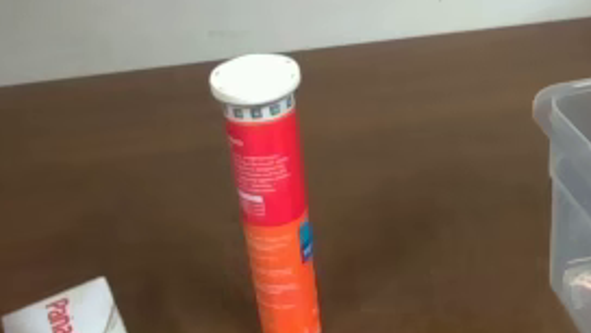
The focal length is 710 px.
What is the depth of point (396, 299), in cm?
35.1
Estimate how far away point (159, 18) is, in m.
0.622
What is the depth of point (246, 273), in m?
0.379
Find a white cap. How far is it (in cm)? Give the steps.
Position in the image: (255, 79)
Endpoints: (211, 80), (298, 80)
Size in the image = 298 - 211 = 87 px
Actual size ~ 3.3 cm
Depth = focal length * actual size / size in the image = 710 * 3.3 / 87 = 26.9 cm
